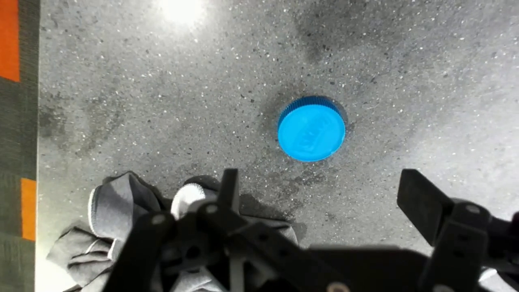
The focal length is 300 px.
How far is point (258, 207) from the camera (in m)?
0.40
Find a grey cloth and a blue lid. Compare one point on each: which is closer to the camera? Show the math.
Grey cloth: at (118, 207), depth: about 34.8 cm
Blue lid: at (312, 132), depth: about 31.5 cm
Depths: 31.5 < 34.8
Answer: blue lid
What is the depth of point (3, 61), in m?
1.03
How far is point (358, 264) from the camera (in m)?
0.09
